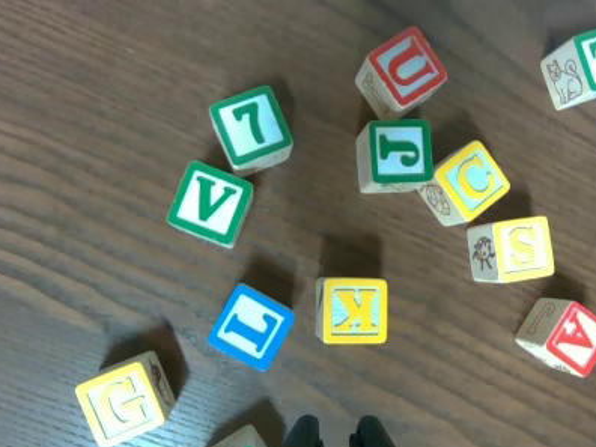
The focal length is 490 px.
Is the horizontal gap from the block located at x=127, y=399 to the left edge bigger than half the image width? Return JSON.
Answer:
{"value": "no"}
The block located at x=127, y=399 would fall on which page of a book spread, left or right, if the image is printed as-is? Return JSON.
Answer:
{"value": "left"}
